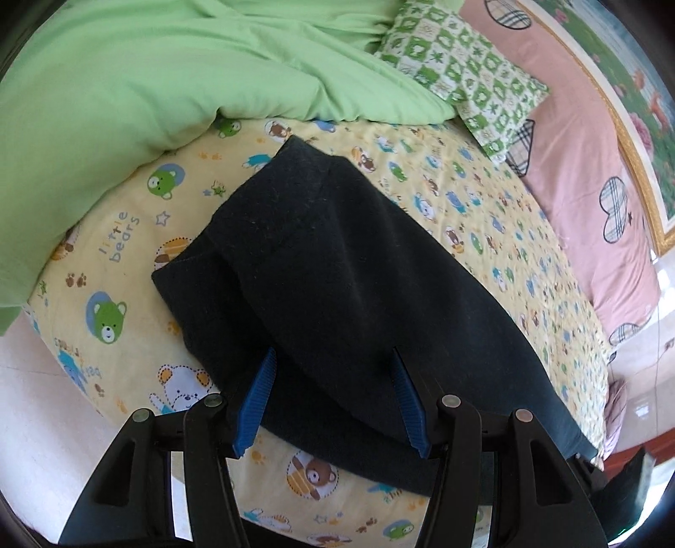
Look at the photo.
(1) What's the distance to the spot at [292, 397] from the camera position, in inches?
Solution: 4.6 inches
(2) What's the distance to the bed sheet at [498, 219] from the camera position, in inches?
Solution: 14.5 inches
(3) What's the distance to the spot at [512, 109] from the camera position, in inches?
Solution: 13.9 inches
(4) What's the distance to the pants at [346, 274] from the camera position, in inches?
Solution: 4.9 inches
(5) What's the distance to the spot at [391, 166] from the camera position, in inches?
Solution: 10.6 inches
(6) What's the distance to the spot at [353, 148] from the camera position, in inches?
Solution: 9.7 inches
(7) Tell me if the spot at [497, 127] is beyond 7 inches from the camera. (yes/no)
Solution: yes
